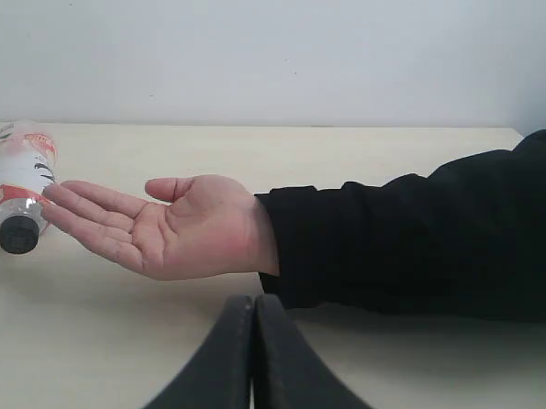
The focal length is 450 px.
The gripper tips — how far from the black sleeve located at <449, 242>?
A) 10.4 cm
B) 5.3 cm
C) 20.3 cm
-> C) 20.3 cm
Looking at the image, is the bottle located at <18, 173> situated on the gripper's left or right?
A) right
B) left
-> B) left
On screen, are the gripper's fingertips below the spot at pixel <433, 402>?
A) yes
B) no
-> B) no
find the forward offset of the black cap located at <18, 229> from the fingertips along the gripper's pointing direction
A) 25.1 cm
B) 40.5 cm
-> A) 25.1 cm
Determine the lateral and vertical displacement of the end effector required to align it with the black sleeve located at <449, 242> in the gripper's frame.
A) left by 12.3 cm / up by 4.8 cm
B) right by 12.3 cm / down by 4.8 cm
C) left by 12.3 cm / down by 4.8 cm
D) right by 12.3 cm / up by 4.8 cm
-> B) right by 12.3 cm / down by 4.8 cm
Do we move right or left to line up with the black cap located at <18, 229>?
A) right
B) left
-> B) left
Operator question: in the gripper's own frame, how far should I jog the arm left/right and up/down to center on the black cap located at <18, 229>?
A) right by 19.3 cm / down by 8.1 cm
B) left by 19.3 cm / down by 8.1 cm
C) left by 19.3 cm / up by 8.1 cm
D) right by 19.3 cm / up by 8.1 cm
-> B) left by 19.3 cm / down by 8.1 cm
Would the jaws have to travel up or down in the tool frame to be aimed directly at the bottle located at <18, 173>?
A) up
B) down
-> B) down
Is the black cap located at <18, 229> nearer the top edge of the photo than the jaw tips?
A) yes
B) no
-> A) yes
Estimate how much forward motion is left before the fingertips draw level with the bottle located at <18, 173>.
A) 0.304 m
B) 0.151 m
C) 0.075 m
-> A) 0.304 m
